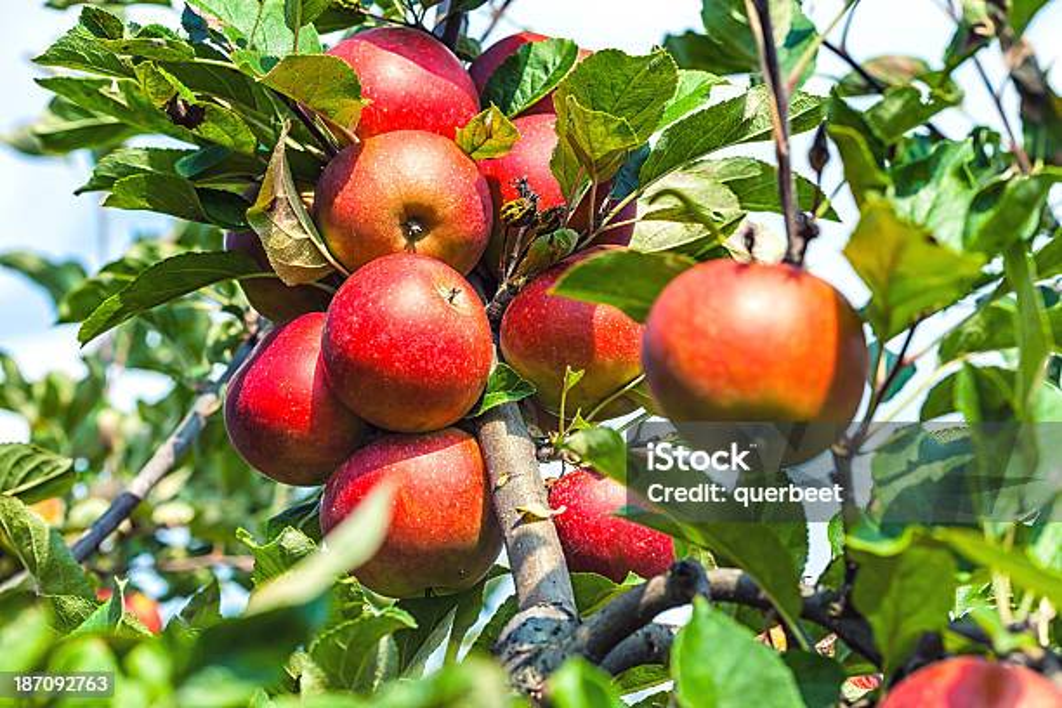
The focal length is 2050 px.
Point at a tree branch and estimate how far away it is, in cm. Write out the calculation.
Position in the image: (162, 457)
Edges: (78, 561), (257, 334)
Span in the image = √((257 - 78)² + (561 - 334)²) = 289 px
Real span ≈ 16.2 cm
Depth = focal length × real span / span in the image = 2050 × 16.2 / 289 = 114.9 cm
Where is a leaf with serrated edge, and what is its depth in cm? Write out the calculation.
Position in the image: (287, 224)
Edges: (281, 131), (304, 281)
Span in the image = √((304 - 281)² + (281 - 131)²) = 152 px
Real span ≈ 6.0 cm
Depth = focal length × real span / span in the image = 2050 × 6.0 / 152 = 80.9 cm
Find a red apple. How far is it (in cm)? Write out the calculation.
Position in the image: (755, 349)
Edges: (646, 327), (866, 372)
Span in the image = √((866 - 646)² + (372 - 327)²) = 225 px
Real span ≈ 6.9 cm
Depth = focal length × real span / span in the image = 2050 × 6.9 / 225 = 62.9 cm
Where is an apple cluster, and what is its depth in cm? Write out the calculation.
Position in the image: (429, 330)
Edges: (398, 28), (450, 590)
Span in the image = √((450 - 398)² + (590 - 28)²) = 564 px
Real span ≈ 22.7 cm
Depth = focal length × real span / span in the image = 2050 × 22.7 / 564 = 82.5 cm
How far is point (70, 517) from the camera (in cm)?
140.4
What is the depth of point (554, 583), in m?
0.735
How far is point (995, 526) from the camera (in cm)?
64.2
